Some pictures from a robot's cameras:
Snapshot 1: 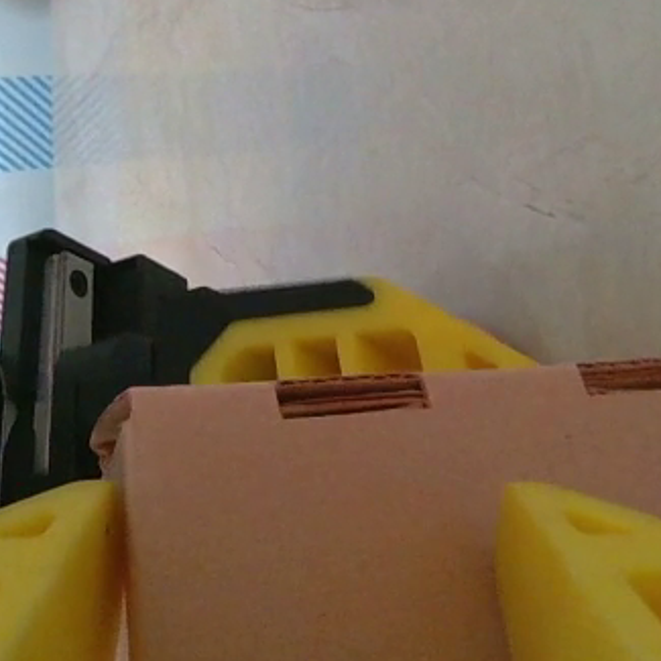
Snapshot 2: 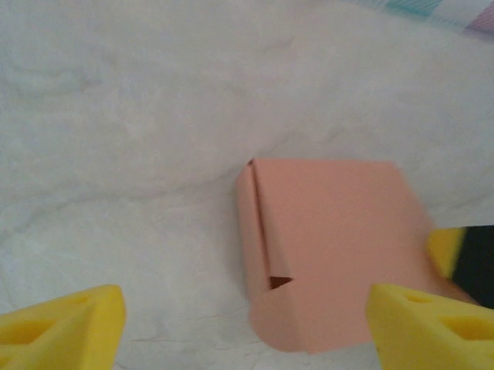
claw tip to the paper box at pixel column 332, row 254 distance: 12.1 cm
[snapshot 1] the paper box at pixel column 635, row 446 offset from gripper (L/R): Right 4.5 cm
